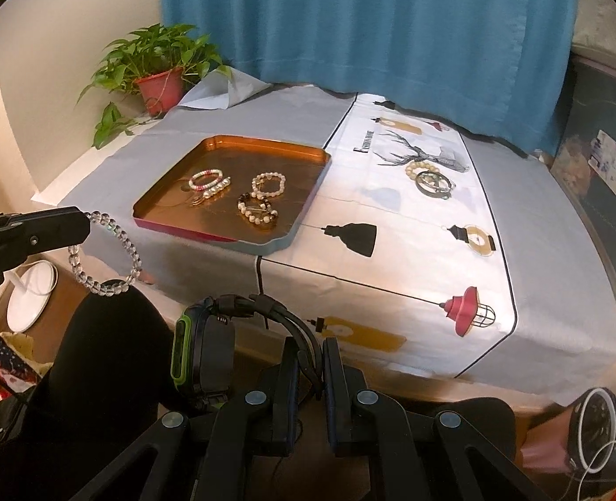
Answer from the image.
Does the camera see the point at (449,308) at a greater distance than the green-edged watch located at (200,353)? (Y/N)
Y.
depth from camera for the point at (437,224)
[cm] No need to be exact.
Roughly 36 cm.
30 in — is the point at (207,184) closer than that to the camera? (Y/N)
Y.
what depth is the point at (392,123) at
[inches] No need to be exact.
Roughly 24 in.
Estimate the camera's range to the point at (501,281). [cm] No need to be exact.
Roughly 29 cm.
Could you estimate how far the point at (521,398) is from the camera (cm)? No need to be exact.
Roughly 34 cm.
